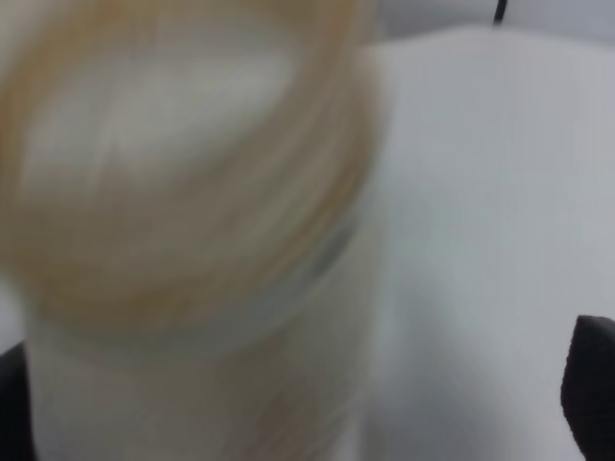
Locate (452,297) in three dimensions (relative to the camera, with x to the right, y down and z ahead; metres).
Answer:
(0.044, 0.019, 0.175)

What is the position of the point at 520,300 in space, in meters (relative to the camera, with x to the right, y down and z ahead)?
(0.064, 0.019, 0.172)

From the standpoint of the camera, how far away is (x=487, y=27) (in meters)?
0.235

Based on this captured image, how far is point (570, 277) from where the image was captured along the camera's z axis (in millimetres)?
175

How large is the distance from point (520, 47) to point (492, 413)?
0.144 meters

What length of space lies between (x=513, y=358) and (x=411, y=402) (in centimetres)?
3.2

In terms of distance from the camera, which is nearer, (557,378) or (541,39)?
(557,378)

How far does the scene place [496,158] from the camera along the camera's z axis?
200 mm

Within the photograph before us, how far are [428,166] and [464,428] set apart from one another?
0.088 m

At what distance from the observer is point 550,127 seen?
206 millimetres

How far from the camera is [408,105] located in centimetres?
21.7

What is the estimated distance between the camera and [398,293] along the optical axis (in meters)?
0.177

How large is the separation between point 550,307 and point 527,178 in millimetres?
47

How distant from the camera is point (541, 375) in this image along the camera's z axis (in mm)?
160

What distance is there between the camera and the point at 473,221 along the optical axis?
7.40 inches

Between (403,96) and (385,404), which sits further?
(403,96)

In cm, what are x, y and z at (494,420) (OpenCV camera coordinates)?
(5.0, 4.9, 15.5)

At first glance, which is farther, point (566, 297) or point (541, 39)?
point (541, 39)

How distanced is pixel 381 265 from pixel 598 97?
0.105m

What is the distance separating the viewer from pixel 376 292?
178 mm

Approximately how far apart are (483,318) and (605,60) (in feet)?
0.393
